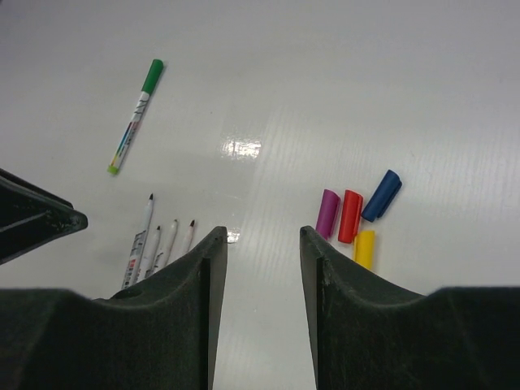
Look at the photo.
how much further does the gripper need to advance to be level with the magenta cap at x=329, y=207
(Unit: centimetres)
About 7.3 centimetres
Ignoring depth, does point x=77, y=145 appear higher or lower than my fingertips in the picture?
Higher
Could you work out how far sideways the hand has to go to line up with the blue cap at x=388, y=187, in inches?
Right by 3.7 inches
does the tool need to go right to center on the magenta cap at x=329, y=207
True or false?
True
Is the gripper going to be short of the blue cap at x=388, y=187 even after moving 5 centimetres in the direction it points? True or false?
True
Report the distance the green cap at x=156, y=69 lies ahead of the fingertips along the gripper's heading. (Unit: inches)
About 10.5 inches
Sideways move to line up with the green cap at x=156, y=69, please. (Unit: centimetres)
Left by 12.5 centimetres
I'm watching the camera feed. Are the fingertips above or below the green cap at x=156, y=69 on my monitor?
Below
